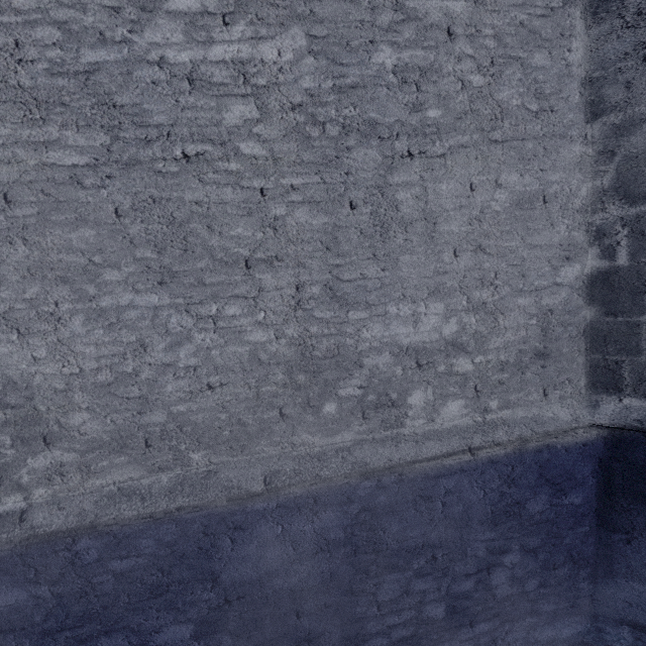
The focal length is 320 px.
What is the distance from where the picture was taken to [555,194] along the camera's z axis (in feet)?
8.71

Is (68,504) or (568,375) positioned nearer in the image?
(68,504)

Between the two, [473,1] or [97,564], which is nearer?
[97,564]

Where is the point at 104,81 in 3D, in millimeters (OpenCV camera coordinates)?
(-1419, -1570, 2098)

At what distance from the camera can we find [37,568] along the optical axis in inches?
84.0

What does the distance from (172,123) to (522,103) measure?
264 cm

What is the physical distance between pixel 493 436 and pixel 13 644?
3712mm

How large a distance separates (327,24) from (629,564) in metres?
4.97

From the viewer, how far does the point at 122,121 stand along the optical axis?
7.00 ft

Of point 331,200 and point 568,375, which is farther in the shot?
point 568,375

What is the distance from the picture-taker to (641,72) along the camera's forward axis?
2428 mm

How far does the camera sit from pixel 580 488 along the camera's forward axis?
277 centimetres

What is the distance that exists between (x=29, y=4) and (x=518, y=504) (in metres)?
4.93

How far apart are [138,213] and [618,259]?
371 cm

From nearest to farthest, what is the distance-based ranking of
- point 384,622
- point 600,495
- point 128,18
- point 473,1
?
point 128,18 → point 473,1 → point 384,622 → point 600,495

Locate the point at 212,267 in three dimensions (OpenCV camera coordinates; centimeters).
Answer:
(-79, -39, 230)

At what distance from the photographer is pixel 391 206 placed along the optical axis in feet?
8.05

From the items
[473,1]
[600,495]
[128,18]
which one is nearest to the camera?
[128,18]

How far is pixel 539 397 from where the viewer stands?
2801 millimetres

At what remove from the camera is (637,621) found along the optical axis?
2.82 meters

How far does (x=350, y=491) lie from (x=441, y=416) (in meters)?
0.95

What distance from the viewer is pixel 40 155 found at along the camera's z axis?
6.82ft

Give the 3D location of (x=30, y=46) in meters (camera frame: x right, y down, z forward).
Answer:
(-1.83, -1.73, 2.02)
